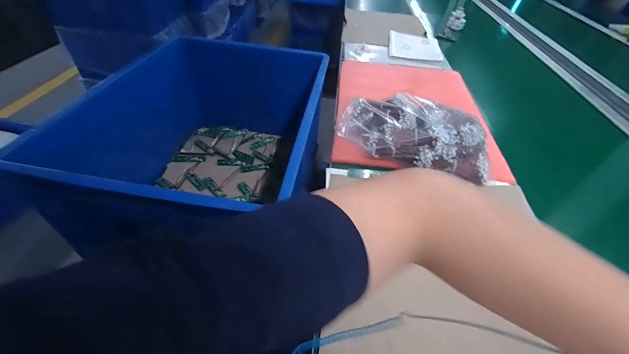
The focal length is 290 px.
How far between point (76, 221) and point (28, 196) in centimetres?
6.1

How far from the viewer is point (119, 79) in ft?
1.835

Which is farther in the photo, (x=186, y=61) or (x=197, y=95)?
(x=197, y=95)

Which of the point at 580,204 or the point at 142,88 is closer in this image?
the point at 142,88

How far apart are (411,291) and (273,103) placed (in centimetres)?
63.4

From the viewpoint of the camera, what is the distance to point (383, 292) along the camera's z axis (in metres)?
0.409

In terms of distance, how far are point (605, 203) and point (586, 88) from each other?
0.513m

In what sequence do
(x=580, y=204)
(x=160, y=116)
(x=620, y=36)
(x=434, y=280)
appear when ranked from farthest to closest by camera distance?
1. (x=620, y=36)
2. (x=580, y=204)
3. (x=160, y=116)
4. (x=434, y=280)

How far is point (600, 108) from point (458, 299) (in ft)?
4.098

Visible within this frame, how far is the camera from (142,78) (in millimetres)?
573

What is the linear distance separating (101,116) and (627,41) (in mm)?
2408

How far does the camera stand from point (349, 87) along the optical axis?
0.840 metres

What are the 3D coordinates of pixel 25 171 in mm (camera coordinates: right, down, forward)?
(-378, -7, 380)

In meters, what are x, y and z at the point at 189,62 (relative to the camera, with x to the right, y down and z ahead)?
(-0.264, -0.241, 0.612)

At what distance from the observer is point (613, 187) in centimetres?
93.6

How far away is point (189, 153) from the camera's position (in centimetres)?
81.1

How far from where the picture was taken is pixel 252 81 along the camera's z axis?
75.8 cm

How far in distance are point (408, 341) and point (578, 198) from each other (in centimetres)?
104.6

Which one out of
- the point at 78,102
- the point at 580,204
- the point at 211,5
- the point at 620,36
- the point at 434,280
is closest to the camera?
the point at 434,280

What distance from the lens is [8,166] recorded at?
381 millimetres

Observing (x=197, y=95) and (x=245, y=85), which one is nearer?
(x=197, y=95)

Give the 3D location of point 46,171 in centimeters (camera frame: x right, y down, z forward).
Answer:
(-35.2, -0.7, 38.0)

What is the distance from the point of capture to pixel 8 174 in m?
0.369
